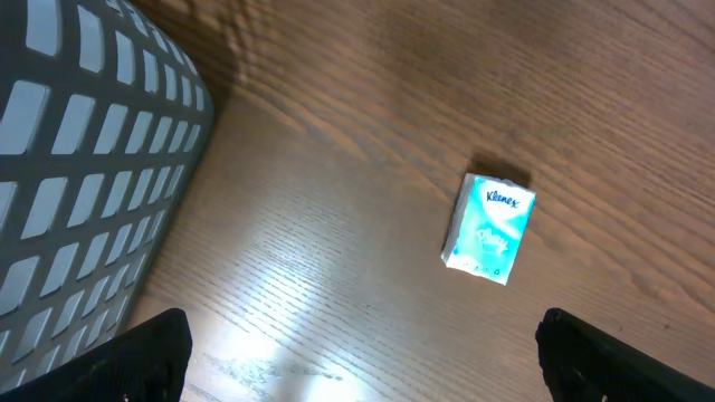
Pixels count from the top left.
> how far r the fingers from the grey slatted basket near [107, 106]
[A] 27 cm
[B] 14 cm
[B]
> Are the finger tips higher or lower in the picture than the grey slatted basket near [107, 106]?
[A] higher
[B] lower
[B]
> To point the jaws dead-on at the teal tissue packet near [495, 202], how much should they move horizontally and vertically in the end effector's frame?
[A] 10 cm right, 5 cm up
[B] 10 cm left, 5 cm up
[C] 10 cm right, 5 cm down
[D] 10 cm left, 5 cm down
[C]
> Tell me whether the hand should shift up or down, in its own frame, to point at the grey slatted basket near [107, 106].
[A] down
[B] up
[B]
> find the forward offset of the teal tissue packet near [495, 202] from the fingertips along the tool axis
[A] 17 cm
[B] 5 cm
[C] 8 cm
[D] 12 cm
[A]
